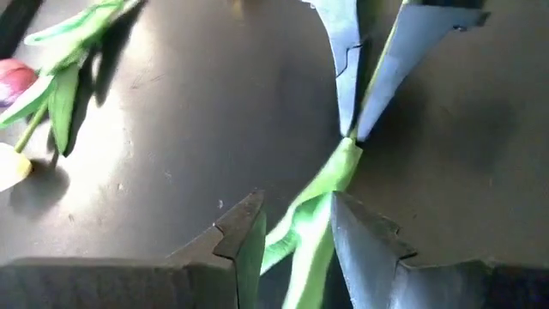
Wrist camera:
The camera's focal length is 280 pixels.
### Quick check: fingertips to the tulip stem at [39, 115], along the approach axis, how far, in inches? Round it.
The tulip stem at [39, 115] is 5 in ahead.

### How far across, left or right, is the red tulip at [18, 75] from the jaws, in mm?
Roughly 222 mm to the left for the red tulip at [18, 75].

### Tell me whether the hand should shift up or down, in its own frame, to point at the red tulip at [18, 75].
For pointing at the red tulip at [18, 75], the required vertical shift in gripper coordinates is up.

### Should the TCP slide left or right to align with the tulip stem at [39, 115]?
Left, as far as I can tell.

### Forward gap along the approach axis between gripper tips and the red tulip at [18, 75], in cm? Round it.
14 cm along the approach axis.

